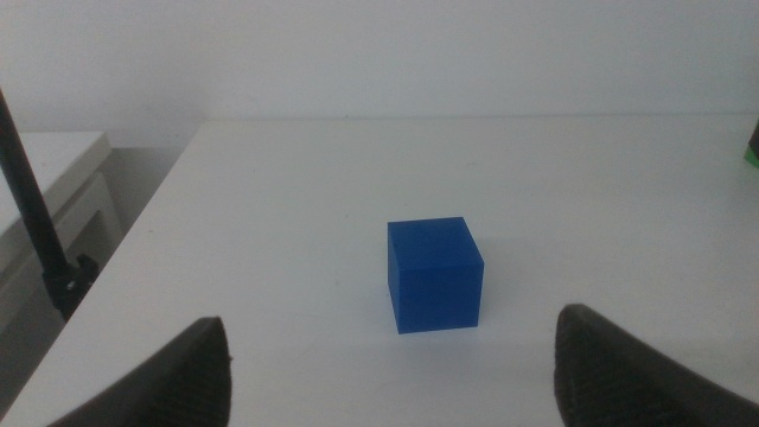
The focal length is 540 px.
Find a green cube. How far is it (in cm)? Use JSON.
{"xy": [753, 159], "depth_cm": 51.9}
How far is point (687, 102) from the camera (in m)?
0.627
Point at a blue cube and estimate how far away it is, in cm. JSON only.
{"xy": [434, 272], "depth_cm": 30.8}
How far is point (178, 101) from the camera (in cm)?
63.1
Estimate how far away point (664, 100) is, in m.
0.625
